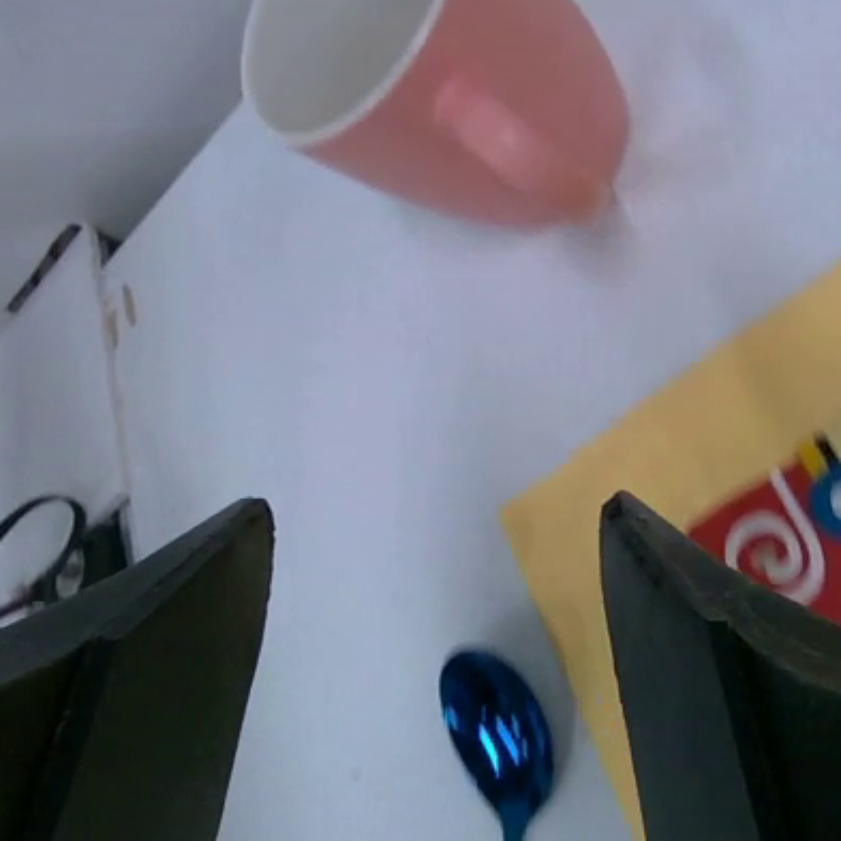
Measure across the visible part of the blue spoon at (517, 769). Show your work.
True size ≈ 2.5 cm
Endpoints: (473, 784), (552, 759)
Size in the image = √((552 − 473)² + (784 − 759)²) = 83 px
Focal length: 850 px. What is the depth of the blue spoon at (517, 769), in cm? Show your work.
Depth = focal length × true size ÷ size in the image = 850 × 2.5 ÷ 83 = 25.6 cm
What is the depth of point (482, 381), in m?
0.296
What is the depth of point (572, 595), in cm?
25.7
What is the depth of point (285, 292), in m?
0.382
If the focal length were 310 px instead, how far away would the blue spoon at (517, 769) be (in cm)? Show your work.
Depth = focal length × true size ÷ size in the image = 310 × 2.5 ÷ 83 = 9.3 cm
